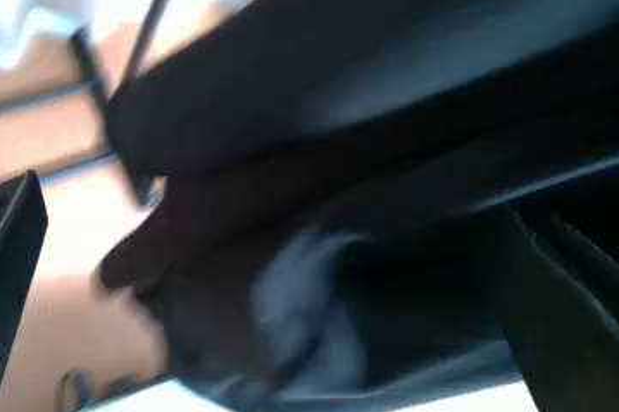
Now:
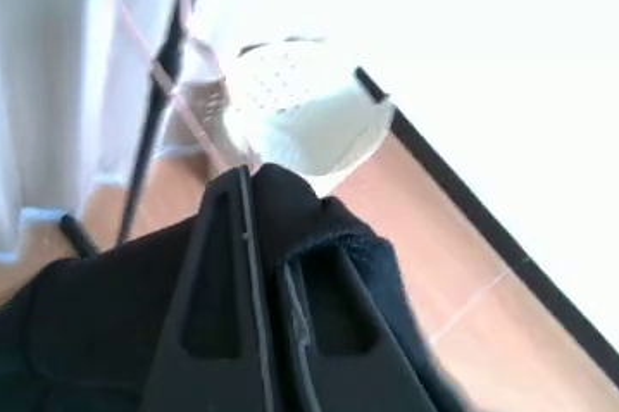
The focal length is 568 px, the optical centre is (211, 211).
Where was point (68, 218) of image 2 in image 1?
[82, 33]
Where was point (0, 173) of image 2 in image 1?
out of view
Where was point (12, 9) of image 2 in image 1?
out of view
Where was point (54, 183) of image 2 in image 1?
out of view
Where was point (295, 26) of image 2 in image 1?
out of view
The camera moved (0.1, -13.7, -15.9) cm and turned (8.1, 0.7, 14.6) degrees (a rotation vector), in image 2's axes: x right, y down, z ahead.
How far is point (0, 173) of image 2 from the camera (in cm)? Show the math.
Same point in image 1: out of view, so can't triangulate
Depth ~ 102.0 cm
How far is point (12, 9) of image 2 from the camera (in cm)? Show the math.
Same point in image 1: out of view, so can't triangulate
Depth ~ 78.3 cm
